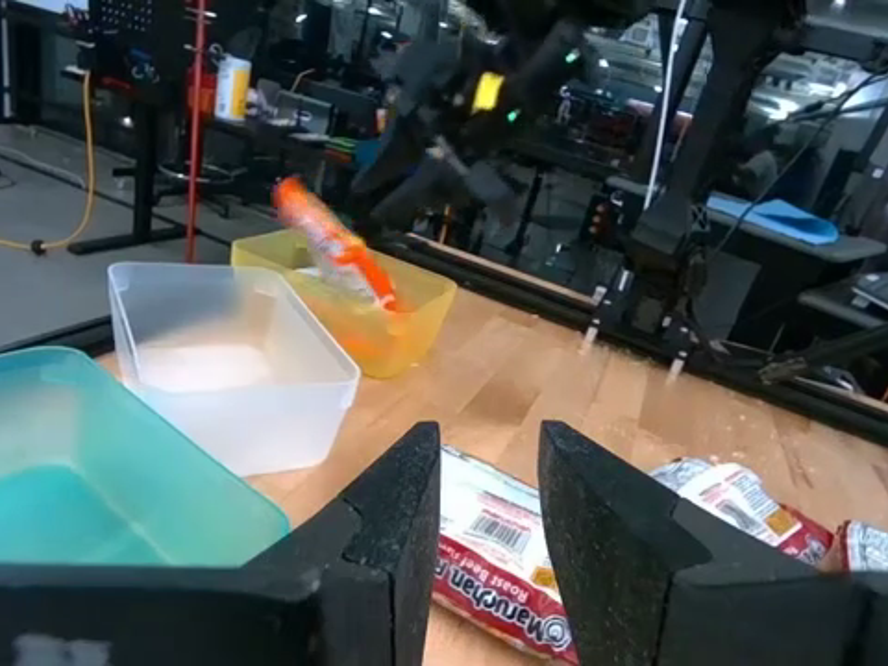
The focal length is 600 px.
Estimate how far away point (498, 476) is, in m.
0.366
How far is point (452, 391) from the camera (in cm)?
52.8
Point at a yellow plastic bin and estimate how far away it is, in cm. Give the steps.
Location: (385, 339)
Edge pixels: (231, 258), (435, 338)
Span in pixels = sqrt((435 - 231)^2 + (338 - 258)^2) = 219 px
True span: about 19.5 cm
Depth = focal length * true span / span in pixels = 600 * 19.5 / 219 = 53.4 cm
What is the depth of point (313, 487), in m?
0.371
